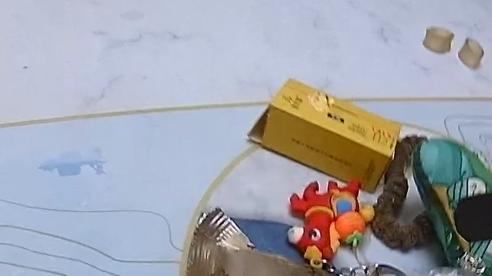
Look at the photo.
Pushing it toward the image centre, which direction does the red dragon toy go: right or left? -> left
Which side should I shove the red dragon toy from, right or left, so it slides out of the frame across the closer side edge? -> left
